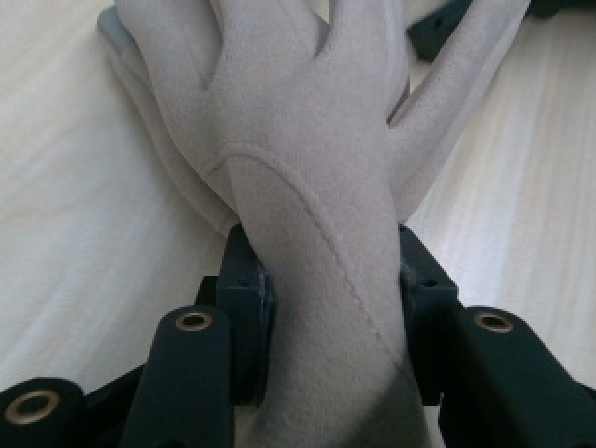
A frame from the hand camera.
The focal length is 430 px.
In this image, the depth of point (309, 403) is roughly 75 millimeters.
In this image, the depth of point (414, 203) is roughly 137 millimeters.
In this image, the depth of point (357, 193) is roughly 86 millimeters.
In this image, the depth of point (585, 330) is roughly 151 millimeters.
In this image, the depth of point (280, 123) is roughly 88 millimeters.
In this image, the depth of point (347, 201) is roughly 85 millimeters.
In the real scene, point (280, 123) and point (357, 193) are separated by 21 millimeters, point to point.
